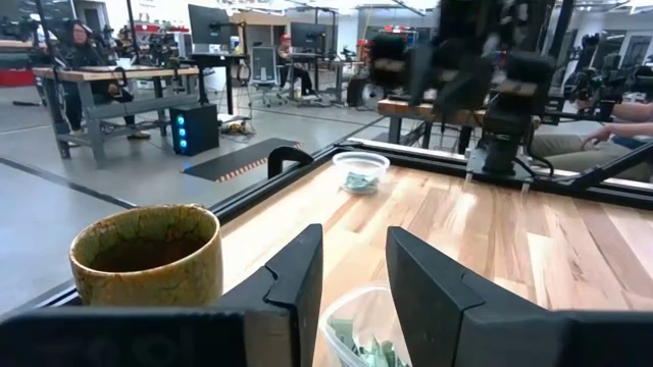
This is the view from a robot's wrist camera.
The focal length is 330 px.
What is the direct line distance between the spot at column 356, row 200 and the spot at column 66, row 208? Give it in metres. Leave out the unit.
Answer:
2.635
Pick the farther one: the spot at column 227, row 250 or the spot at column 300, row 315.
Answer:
spot at column 227, row 250
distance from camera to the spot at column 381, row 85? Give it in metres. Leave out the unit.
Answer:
0.393
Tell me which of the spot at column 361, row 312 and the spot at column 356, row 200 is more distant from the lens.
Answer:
spot at column 356, row 200
